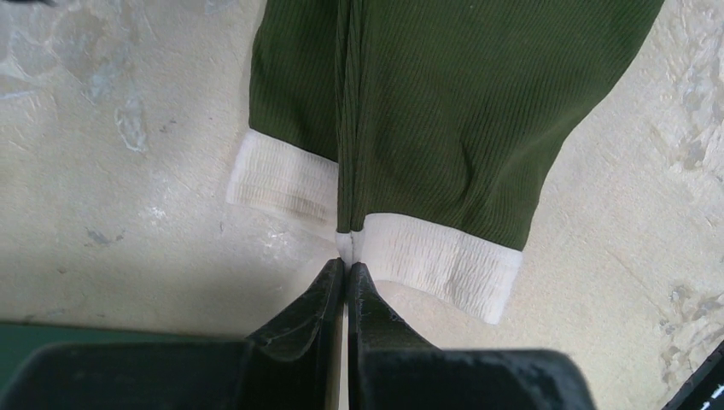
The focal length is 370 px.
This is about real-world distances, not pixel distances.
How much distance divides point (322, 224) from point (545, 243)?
0.418ft

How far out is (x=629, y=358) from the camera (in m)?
0.239

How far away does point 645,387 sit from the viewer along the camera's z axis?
0.247m

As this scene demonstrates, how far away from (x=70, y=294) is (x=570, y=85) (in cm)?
27.5

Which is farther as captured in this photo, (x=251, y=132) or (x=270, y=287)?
(x=270, y=287)

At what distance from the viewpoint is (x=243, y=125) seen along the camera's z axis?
0.179m

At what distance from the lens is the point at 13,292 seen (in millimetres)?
195

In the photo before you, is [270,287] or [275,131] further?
[270,287]

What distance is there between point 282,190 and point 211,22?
8.2 centimetres

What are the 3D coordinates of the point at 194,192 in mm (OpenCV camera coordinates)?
(-88, -7, 187)

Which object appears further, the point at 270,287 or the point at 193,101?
the point at 270,287

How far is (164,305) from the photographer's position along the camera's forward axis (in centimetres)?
20.4

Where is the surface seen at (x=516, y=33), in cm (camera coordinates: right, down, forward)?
(6.6, -7.6, 16.1)

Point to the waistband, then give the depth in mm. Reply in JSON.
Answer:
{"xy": [427, 256], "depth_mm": 176}

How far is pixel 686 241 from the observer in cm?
21.6

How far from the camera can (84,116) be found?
0.173 meters

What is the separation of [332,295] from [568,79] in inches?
5.65

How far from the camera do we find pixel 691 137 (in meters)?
0.198
